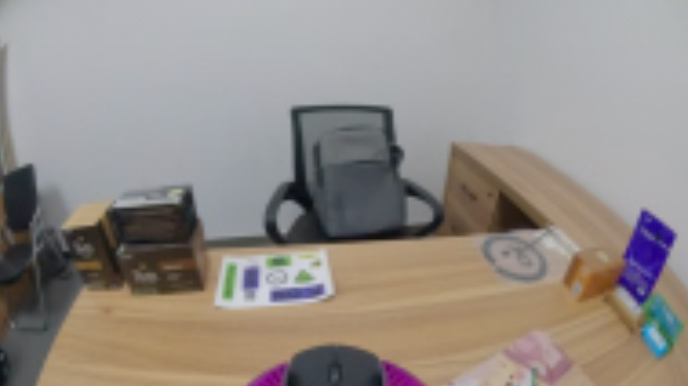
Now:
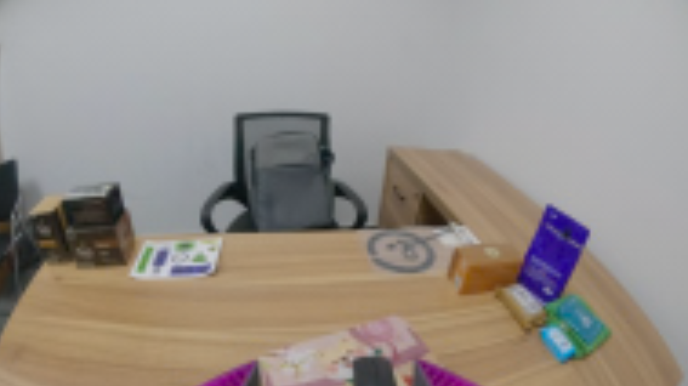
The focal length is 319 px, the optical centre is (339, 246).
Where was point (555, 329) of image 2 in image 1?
[651, 328]
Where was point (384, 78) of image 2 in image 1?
[436, 70]
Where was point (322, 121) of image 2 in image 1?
[385, 115]
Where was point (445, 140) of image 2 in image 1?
[498, 134]
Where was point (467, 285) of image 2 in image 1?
[586, 292]
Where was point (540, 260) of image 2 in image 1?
[636, 263]
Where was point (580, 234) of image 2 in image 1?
[668, 237]
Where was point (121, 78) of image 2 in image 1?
[151, 73]
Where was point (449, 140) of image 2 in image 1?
[502, 134]
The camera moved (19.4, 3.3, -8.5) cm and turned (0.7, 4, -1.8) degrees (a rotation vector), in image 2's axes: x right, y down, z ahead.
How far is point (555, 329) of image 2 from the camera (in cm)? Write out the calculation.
Same point in image 1: (651, 328)
Lens distortion: too large to triangulate
Depth ≈ 50.5 cm
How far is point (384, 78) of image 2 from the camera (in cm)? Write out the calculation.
Same point in image 1: (436, 70)
Lens distortion: too large to triangulate
Depth ≈ 159.1 cm
